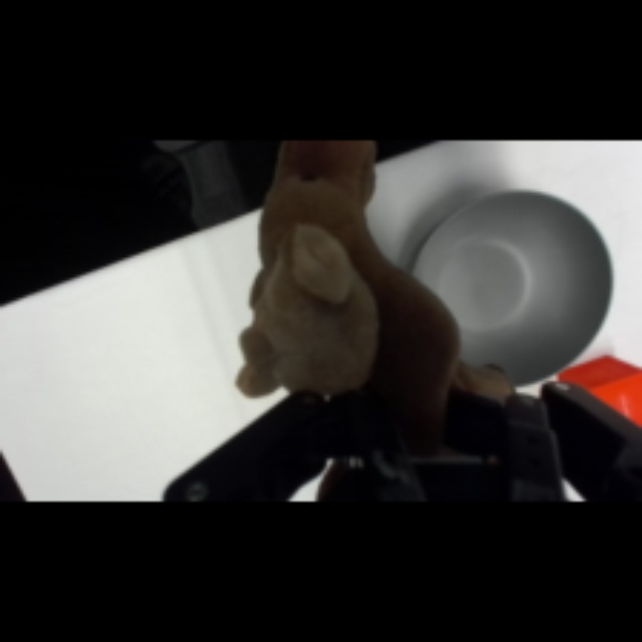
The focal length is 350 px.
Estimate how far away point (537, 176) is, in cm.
33.9
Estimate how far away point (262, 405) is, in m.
0.409
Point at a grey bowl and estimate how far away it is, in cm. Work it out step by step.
Position in the image: (525, 279)
Edges: (479, 204), (570, 363)
Apparent size = √((570 - 479)² + (363 - 204)²) = 183 px
True size ≈ 16.6 cm
Depth = focal length · true size / apparent size = 350 · 16.6 / 183 = 31.7 cm
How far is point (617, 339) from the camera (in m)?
0.367
